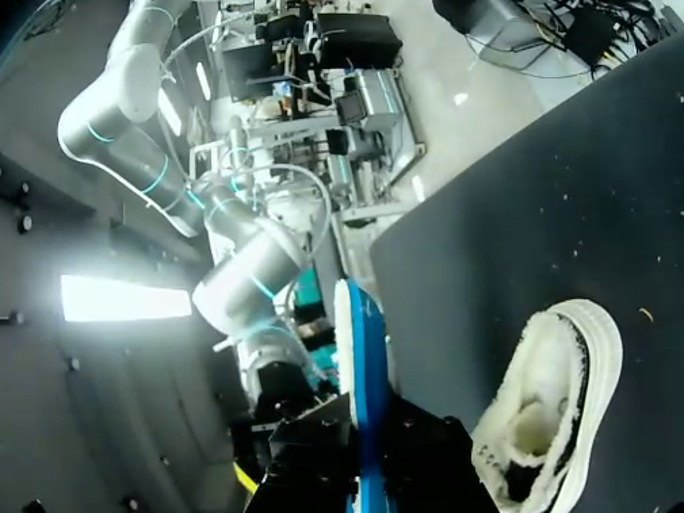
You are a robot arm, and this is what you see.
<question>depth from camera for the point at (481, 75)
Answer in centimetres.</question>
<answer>100.8 cm</answer>
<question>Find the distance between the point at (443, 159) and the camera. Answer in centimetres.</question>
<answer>150.4 cm</answer>
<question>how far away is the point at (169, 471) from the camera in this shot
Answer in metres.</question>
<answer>2.289 m</answer>
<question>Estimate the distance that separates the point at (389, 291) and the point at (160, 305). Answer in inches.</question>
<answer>110.7 in</answer>
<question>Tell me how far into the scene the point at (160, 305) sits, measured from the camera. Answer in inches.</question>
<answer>100.1 in</answer>
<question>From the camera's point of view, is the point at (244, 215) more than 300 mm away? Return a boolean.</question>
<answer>true</answer>
